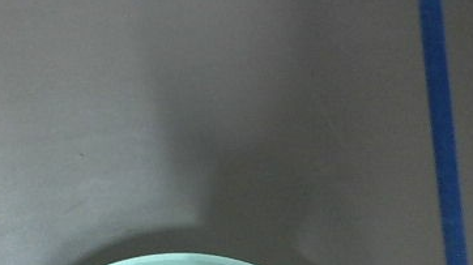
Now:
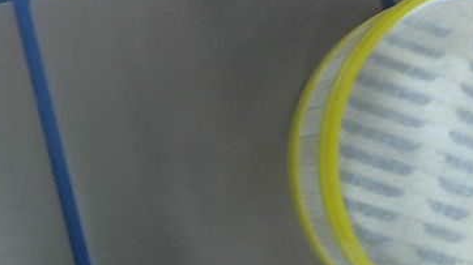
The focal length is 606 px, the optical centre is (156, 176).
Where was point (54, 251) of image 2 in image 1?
[411, 165]
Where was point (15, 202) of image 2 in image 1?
[365, 93]
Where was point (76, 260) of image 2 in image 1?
[440, 181]
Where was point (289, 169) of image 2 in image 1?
out of view
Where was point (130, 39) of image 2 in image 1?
out of view
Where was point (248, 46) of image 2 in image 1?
out of view
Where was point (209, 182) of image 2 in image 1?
out of view
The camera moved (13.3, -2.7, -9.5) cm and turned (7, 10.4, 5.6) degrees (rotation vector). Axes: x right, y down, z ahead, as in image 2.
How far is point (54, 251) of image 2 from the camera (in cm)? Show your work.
Match in image 1: (411, 165)
Lens distortion: small
Without the rotation = (411, 165) rotated by (-7, -10.4, -5.6) degrees = (291, 219)
Disparity in x = 291 - 54 = 237 px
Pixels from centre = 291 - 156 = 135 px
Depth = (focal length * move right - pixels from centre * move ahead) / disparity = (606 * 13.3 - 135 * (-9.5)) / 237 = (8059.8 - (-1282.5)) / 237 = 9342.3 / 237 = 39.4 cm
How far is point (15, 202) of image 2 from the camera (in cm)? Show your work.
Match in image 1: (365, 93)
Lens distortion: small
Without the rotation = (365, 93) rotated by (-7, -10.4, -5.6) degrees = (242, 156)
Disparity in x = 242 - 15 = 227 px
Pixels from centre = 242 - 156 = 86 px
Depth = (focal length * move right - pixels from centre * move ahead) / disparity = (606 * 13.3 - 86 * (-9.5)) / 227 = (8059.8 - (-817)) / 227 = 8876.8 / 227 = 39.1 cm
